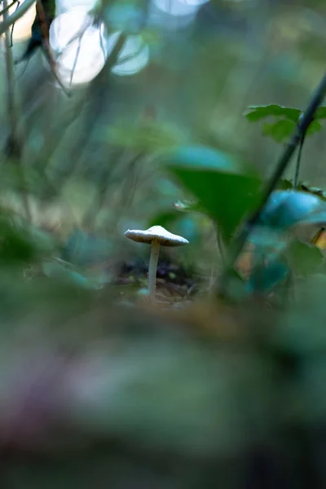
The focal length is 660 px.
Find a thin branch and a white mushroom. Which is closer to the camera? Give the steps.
Thin branch: at (298, 162), depth ≈ 39.0 cm
White mushroom: at (156, 243), depth ≈ 44.3 cm
Comparison: 39.0 < 44.3
Closer to the camera: thin branch
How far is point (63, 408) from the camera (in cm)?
21.9
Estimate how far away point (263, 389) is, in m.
0.225
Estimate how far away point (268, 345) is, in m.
0.234
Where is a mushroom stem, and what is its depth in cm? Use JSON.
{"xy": [153, 270], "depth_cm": 43.4}
